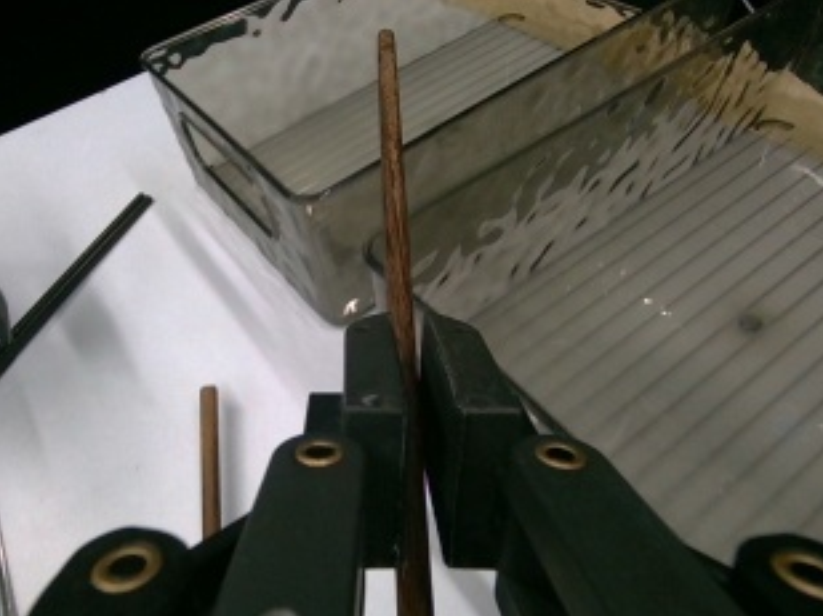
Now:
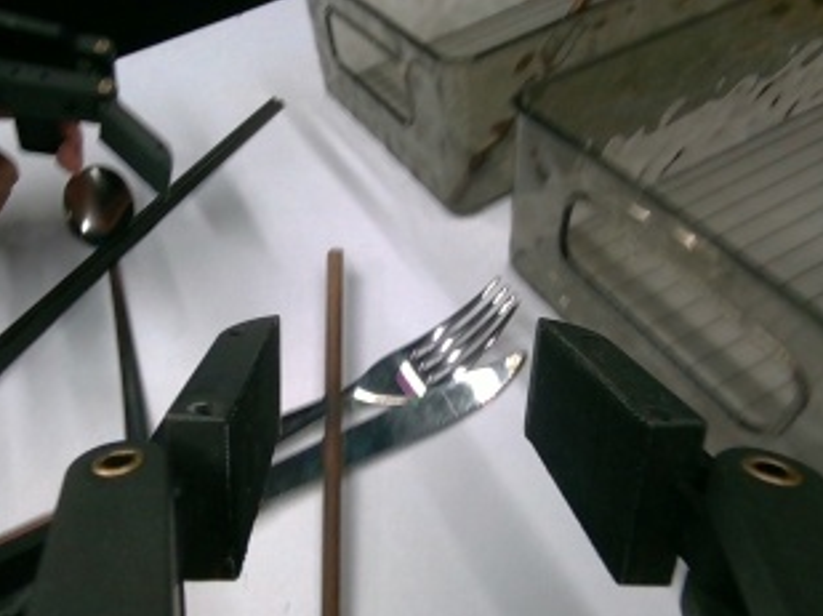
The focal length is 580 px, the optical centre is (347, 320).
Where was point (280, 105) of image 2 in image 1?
[149, 201]
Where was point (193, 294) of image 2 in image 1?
[59, 441]
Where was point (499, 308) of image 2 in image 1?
hidden
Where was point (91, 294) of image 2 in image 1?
out of view
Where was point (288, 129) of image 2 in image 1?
[158, 228]
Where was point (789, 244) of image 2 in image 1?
[654, 339]
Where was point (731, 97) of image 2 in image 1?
[587, 193]
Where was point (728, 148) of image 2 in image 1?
[593, 232]
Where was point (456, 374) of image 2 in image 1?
hidden
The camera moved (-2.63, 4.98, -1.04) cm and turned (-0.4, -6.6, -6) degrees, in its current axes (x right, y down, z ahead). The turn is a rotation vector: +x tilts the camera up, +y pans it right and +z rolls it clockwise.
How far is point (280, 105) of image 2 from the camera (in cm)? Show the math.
In image 1: (149, 201)
Lens distortion: small
Corrected for the turn = (149, 201) rotated by (0.4, 6.6, 6) degrees = (234, 184)
Shift in y = 184 - 105 = 79 px
Pixels from centre = 184 - 320 = -136 px
Depth = (focal length * move down - pixels from centre * move ahead) / shift = (580 * 4.98 - (-136) * (-1.04)) / 79 = (2888.4 - 141.44) / 79 = 2746.96 / 79 = 34.8 cm
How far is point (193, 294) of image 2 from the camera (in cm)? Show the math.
In image 1: (59, 441)
Lens distortion: small
Corrected for the turn = (59, 441) rotated by (0.4, 6.6, 6) degrees = (128, 405)
Shift in y = 405 - 294 = 111 px
Pixels from centre = 405 - 320 = 85 px
Depth = (focal length * move down - pixels from centre * move ahead) / shift = (580 * 4.98 - 85 * (-1.04)) / 111 = (2888.4 - (-88.4)) / 111 = 2976.8 / 111 = 26.8 cm
